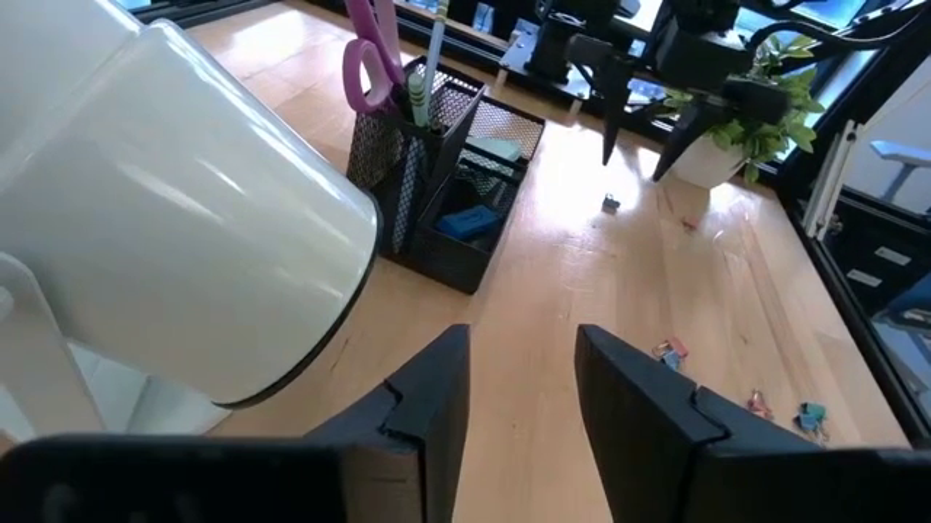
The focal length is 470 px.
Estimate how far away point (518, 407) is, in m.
0.27
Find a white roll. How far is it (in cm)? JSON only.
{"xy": [162, 218], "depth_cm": 13.0}
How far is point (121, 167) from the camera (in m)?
0.12
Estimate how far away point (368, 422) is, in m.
0.06
